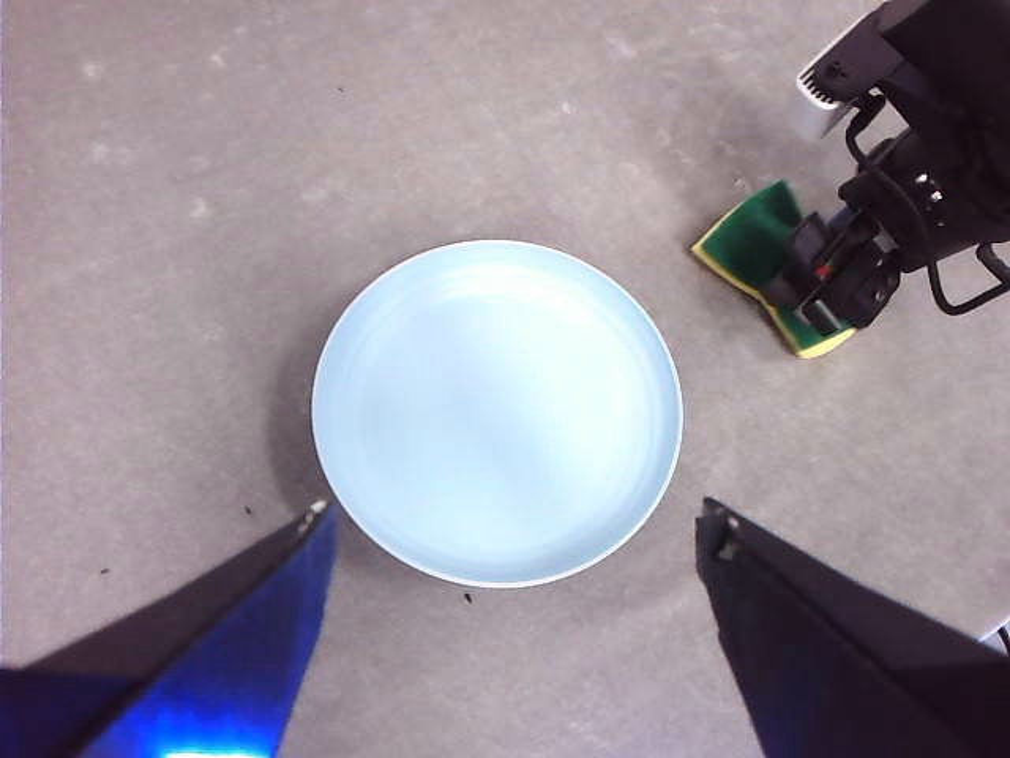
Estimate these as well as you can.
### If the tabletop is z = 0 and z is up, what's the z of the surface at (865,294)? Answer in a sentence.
It's 0.069 meters up.

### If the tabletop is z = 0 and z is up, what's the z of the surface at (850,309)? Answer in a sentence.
It's 0.062 meters up.

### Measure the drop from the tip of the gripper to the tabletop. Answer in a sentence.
The tips are 0.254 meters up.

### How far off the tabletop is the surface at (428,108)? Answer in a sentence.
It's 0.000 meters up.

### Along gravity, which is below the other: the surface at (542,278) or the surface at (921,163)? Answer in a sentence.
The surface at (542,278) is lower.

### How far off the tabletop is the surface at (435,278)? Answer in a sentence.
It's 0.018 meters up.

